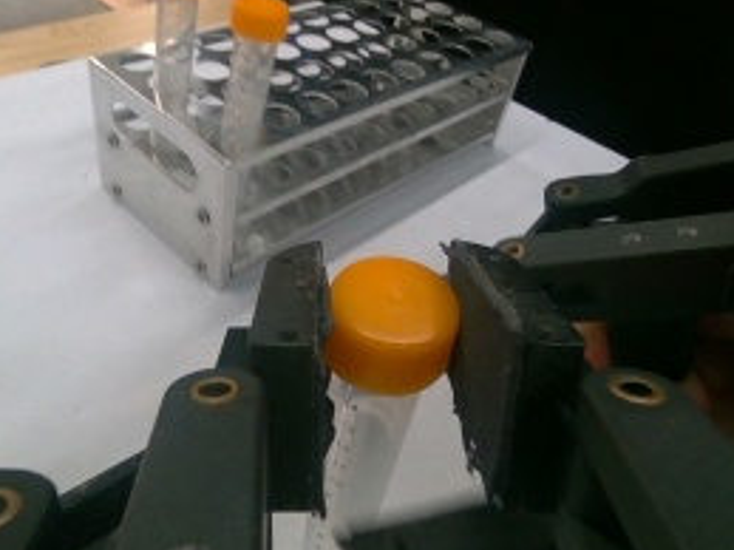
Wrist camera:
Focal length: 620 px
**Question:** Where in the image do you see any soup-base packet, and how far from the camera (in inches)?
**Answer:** I can't spot any soup-base packet.

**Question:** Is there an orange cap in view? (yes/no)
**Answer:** yes

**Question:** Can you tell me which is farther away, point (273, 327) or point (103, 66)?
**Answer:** The farther one is point (103, 66).

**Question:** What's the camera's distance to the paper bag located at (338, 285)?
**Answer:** I can't find the paper bag in this picture.

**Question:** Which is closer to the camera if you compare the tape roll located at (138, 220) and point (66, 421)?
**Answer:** The camera can't see the tape roll from here.

